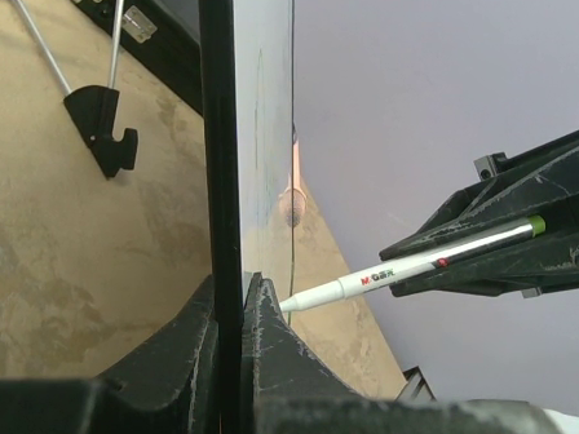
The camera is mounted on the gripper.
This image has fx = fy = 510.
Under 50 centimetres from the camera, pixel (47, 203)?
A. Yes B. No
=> A. Yes
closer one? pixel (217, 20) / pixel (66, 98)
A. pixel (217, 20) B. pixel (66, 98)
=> A. pixel (217, 20)
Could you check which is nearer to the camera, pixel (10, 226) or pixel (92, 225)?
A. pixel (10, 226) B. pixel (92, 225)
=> A. pixel (10, 226)
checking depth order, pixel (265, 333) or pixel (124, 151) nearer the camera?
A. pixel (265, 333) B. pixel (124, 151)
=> A. pixel (265, 333)
